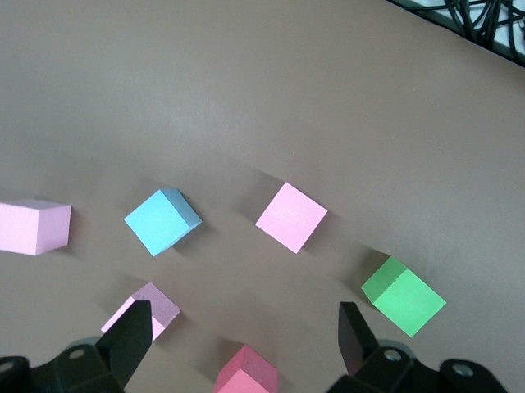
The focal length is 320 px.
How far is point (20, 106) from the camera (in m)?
0.45
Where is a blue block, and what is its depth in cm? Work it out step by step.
Pixel: (165, 219)
Opposite edges: (139, 238), (185, 201)
Size in the image = sqrt((185 - 139)**2 + (238 - 201)**2) = 59 px
Physical size ~ 7.5 cm
Distance = focal length * physical size / size in the image = 320 * 7.5 / 59 = 40.7 cm
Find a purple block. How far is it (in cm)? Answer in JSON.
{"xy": [34, 224], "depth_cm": 39.7}
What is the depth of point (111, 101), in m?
0.44
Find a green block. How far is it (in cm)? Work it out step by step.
Pixel: (394, 290)
Opposite edges: (385, 315), (418, 278)
Size in the image = sqrt((418 - 385)**2 + (315 - 278)**2) = 50 px
Physical size ~ 5.9 cm
Distance = focal length * physical size / size in the image = 320 * 5.9 / 50 = 37.8 cm
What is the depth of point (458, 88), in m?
0.41
